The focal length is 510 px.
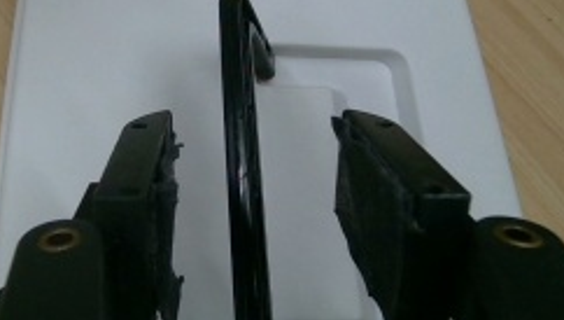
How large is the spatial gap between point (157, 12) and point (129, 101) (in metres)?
0.036

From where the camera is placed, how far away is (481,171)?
0.190 metres

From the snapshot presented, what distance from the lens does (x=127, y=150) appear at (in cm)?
8.5

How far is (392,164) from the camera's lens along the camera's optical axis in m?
0.083

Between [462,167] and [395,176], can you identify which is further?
[462,167]

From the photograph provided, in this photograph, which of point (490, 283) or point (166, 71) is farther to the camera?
point (166, 71)

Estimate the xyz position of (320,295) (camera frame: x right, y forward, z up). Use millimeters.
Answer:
(11, 163, -41)

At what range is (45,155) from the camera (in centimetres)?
15.0

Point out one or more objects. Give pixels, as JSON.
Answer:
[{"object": "black handle", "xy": [243, 188]}]

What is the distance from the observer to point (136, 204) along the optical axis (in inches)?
2.77

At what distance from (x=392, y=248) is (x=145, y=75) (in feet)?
0.373

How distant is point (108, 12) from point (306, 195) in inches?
3.68

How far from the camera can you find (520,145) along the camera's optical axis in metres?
0.231

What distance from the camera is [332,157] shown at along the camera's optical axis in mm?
178

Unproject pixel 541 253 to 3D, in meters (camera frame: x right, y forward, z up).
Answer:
(0.033, 0.071, -0.012)

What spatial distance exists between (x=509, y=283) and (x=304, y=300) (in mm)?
101

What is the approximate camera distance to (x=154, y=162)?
0.082 metres

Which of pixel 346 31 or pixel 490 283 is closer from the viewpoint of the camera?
pixel 490 283
